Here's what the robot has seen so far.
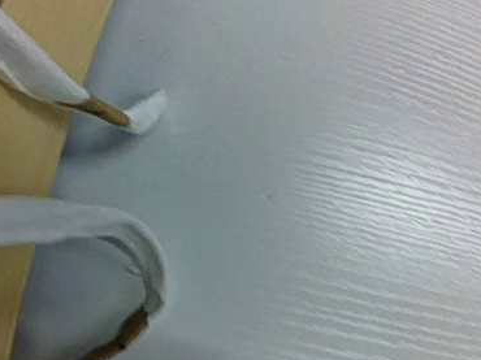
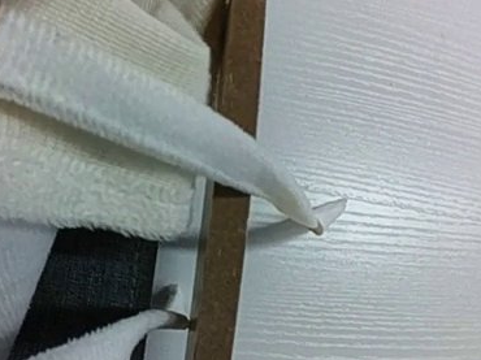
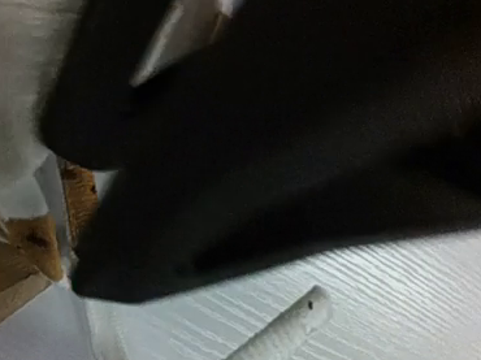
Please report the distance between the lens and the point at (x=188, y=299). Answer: about 6.2 inches
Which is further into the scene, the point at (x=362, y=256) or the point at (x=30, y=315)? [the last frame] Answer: the point at (x=362, y=256)
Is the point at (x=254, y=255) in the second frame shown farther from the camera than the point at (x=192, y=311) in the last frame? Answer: yes
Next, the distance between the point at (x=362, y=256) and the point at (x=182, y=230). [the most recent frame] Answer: about 5.5 inches
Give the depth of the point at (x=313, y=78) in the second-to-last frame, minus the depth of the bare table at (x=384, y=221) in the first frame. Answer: 2.1 inches
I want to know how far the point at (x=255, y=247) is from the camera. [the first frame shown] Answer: about 6.7 inches
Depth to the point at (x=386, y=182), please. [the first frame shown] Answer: about 6.8 inches
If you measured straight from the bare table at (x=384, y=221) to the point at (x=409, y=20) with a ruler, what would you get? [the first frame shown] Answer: about 3.5 inches
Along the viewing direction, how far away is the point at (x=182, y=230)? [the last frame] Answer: about 1.8 inches
